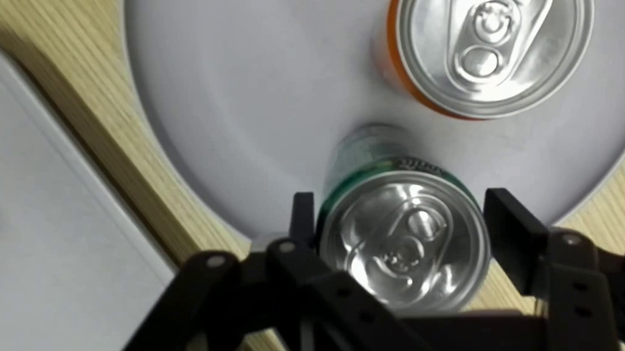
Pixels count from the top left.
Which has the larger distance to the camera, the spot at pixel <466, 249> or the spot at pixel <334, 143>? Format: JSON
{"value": "spot at pixel <334, 143>"}
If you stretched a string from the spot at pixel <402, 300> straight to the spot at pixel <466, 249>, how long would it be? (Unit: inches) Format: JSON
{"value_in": 1.1}
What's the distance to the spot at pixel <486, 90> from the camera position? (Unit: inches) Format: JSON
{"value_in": 5.3}
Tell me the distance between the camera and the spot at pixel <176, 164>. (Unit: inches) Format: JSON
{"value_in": 9.4}
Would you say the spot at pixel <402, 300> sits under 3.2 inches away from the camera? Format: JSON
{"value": false}
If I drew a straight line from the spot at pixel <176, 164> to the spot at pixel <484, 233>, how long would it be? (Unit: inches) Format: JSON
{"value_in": 6.4}
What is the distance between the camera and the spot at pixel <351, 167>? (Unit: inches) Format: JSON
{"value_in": 6.5}
